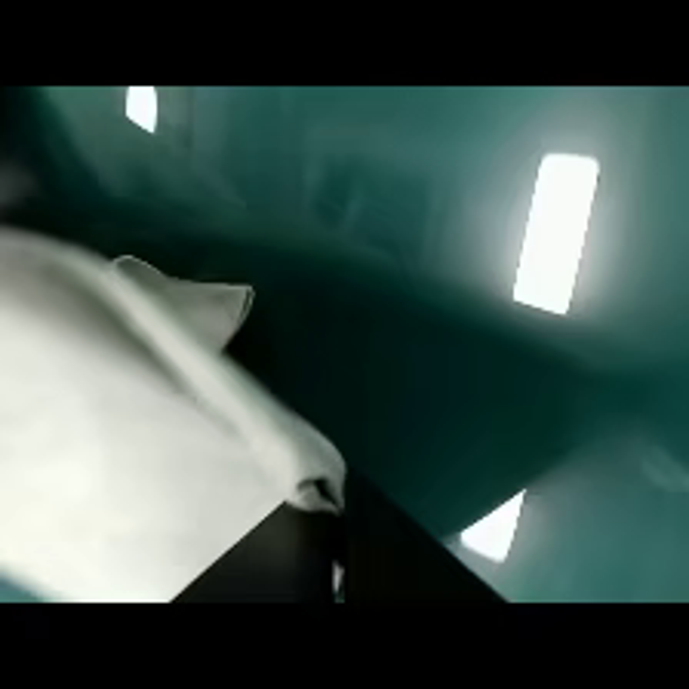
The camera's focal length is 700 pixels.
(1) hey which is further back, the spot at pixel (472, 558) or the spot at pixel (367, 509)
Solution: The spot at pixel (472, 558) is more distant.
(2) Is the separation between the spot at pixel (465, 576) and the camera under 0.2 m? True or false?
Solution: true
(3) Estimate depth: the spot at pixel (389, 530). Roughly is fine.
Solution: Depth: 0.13 m.
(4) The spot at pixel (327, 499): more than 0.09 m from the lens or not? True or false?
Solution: true
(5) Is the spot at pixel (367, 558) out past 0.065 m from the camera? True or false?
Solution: true
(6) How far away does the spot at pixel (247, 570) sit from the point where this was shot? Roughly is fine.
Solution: The depth is 0.11 m.
